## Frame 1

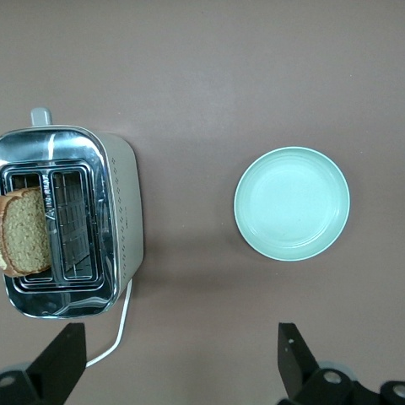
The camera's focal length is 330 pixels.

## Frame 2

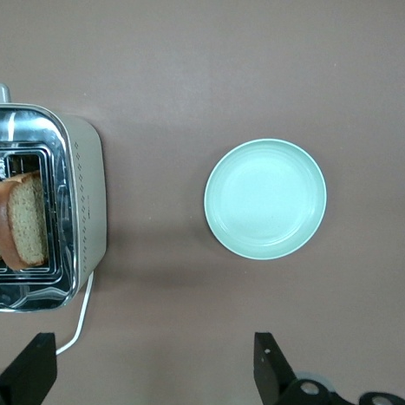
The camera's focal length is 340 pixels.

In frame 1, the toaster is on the left.
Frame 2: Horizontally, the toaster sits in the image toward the left.
